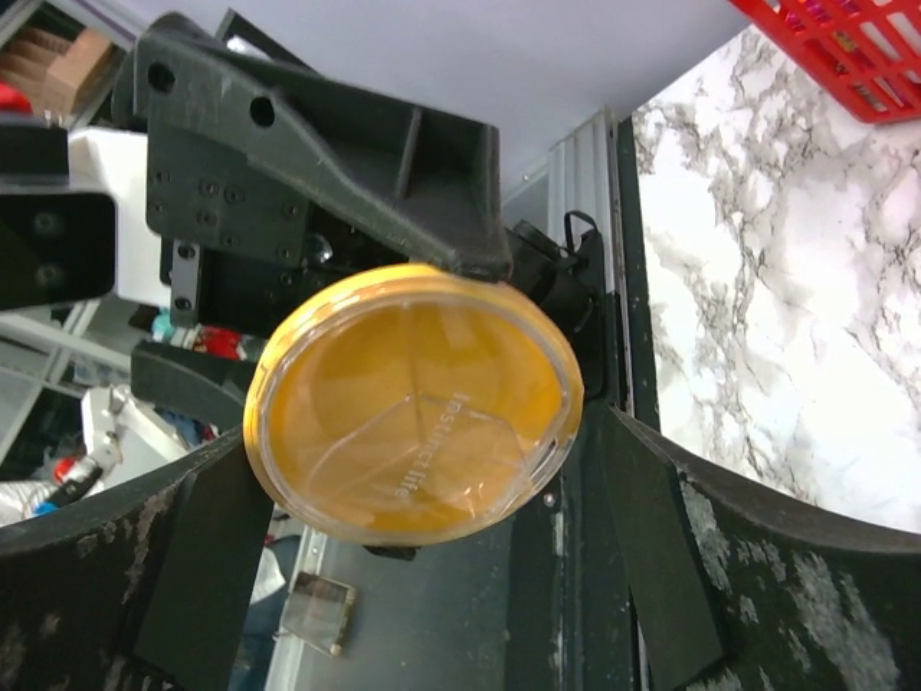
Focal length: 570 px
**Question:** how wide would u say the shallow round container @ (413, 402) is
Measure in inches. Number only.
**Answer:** 2.8

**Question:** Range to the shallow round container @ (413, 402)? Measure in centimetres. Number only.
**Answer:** 13.3

